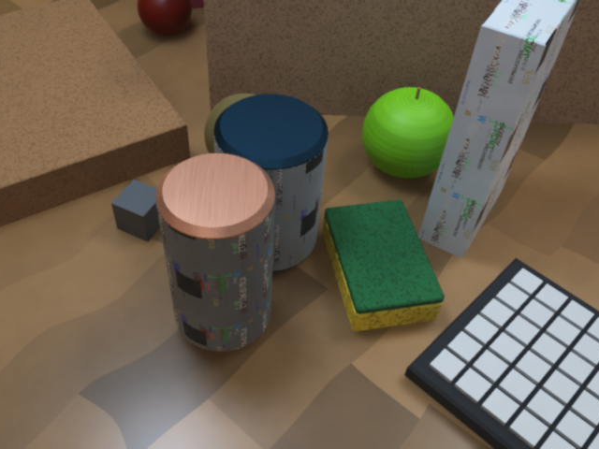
> From pixel (x=241, y=24), how far is the box at (x=493, y=115)?
233 mm
> Does the camera see the can at (x=218, y=248) from a shorter distance than the sponge at (x=380, y=266)? True or false?
True
> What's the depth to the box at (x=493, y=115)?
388 mm
